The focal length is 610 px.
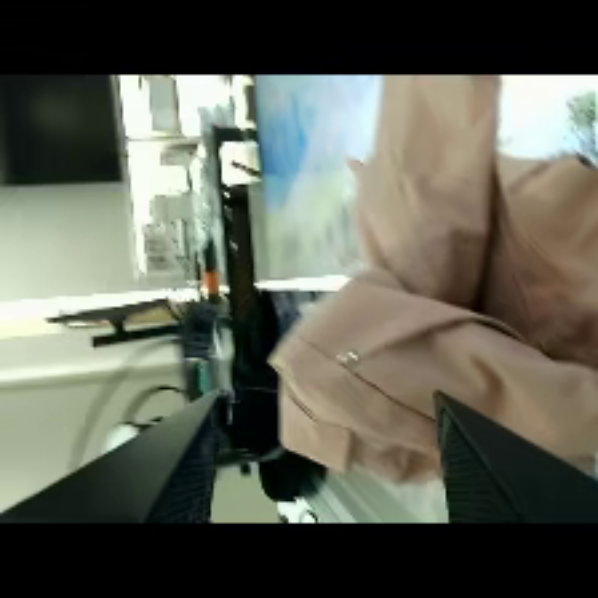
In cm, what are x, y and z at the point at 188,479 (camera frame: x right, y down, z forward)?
(-1.6, 3.2, 13.3)

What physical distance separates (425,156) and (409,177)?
1.5 cm

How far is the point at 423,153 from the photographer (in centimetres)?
35.4

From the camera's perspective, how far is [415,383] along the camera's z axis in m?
0.270

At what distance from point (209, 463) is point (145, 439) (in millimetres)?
24

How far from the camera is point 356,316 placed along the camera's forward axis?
30.2 cm

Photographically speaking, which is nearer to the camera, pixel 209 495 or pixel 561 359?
pixel 209 495

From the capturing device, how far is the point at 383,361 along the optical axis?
0.278 m

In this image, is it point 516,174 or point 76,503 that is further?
point 516,174

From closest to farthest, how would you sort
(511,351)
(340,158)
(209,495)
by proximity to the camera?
(209,495)
(511,351)
(340,158)

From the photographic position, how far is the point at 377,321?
0.293 m

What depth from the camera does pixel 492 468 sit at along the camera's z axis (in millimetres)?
122

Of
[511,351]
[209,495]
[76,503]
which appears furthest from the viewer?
[511,351]

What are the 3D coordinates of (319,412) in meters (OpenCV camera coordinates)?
(0.028, 0.039, 0.297)

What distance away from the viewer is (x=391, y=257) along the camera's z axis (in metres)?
0.375

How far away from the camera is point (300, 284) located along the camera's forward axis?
846mm

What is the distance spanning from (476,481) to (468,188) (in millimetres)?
237

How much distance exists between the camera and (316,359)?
29.8 centimetres

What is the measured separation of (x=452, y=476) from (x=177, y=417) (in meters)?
0.067

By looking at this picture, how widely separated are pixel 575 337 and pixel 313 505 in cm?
60.7

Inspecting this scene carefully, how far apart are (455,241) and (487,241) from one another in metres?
0.017

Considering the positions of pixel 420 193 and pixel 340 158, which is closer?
pixel 420 193

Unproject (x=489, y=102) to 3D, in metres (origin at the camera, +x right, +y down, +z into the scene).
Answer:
(0.121, -0.122, 0.325)
